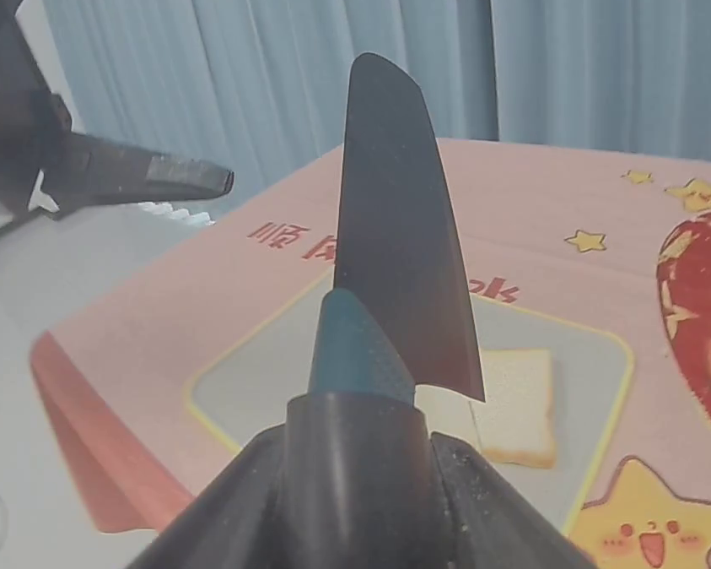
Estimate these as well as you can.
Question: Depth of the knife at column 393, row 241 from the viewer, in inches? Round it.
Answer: 5 inches.

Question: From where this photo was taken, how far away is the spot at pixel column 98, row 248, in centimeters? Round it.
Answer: 232 centimeters.

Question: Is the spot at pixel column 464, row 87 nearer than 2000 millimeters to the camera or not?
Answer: Yes.

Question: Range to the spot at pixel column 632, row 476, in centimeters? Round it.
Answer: 20 centimeters.

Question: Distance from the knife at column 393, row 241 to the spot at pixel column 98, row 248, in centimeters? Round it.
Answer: 267 centimeters.

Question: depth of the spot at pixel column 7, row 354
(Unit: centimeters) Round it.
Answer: 167 centimeters.

